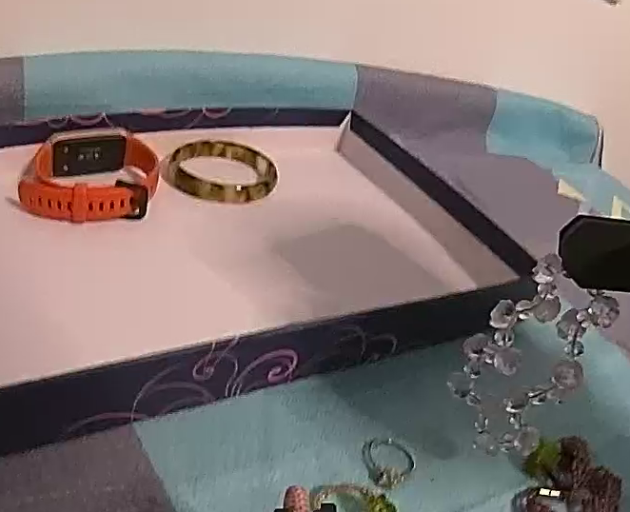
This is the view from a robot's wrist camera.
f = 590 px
(1) I'm wondering how far the surface at column 541, row 333 is from the surface at column 387, row 174. Measure in m. Return JSON.
Solution: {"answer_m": 0.141}
(2) Is the surface at column 387, row 174 nearer than 0.2 metres to the camera or not? Return JSON.
Solution: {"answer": false}
(3) The surface at column 262, row 193 and the surface at column 160, row 305: which is further from the camera? Return JSON.
Solution: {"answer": "surface at column 262, row 193"}
(4) Does the camera see the surface at column 36, row 444 at a greater distance than the surface at column 541, row 333? Return JSON.
Solution: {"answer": false}
(5) ok so the surface at column 358, row 274 and the surface at column 200, row 502, which one is further away from the camera in this shot
Return JSON.
Solution: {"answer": "surface at column 358, row 274"}
(6) What is the distance between the surface at column 358, row 274 and the surface at column 160, row 305, measured point to point? Measure in m. Return JSON.
Solution: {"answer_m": 0.100}
